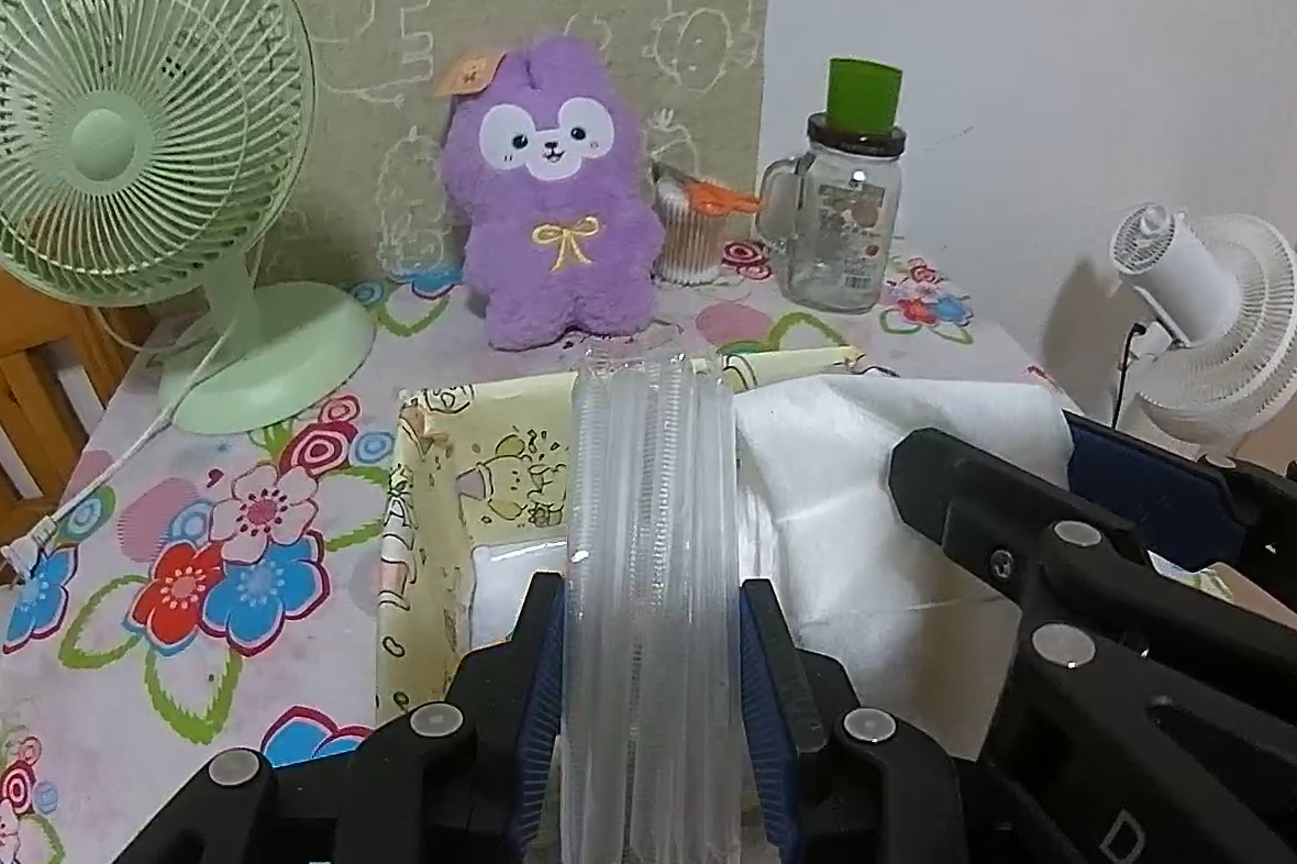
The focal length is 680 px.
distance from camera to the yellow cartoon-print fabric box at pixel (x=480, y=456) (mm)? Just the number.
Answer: 271
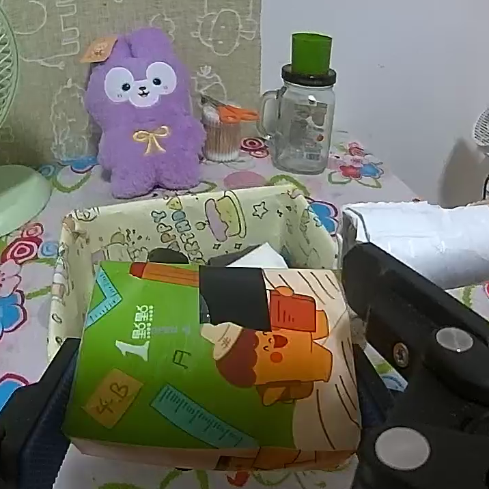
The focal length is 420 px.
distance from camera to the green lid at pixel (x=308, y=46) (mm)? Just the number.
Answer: 470
